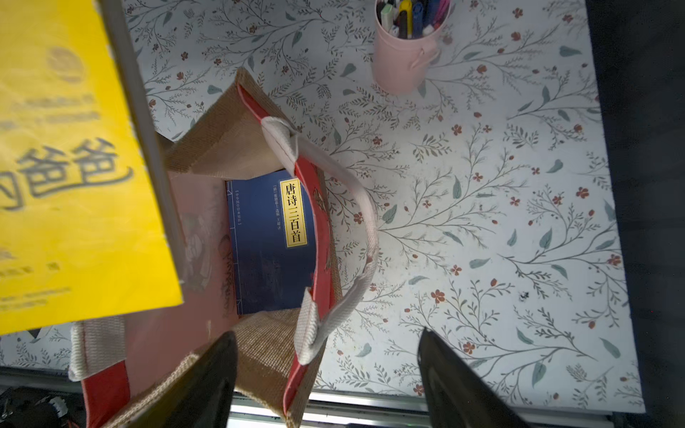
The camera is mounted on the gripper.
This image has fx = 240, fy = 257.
The blue book at 266,241 lies at roughly 359 mm from the camera.
Depth comparison of pixel 65,139 and pixel 469,239: the farther is pixel 469,239.
From the viewpoint of this photo, pixel 442,101 is 413 mm away.
Measured in 3D, the distance from pixel 536,40 to the blue book at 266,241 is 545 mm.
Pixel 434,143 and pixel 65,139 are 425 mm apart.
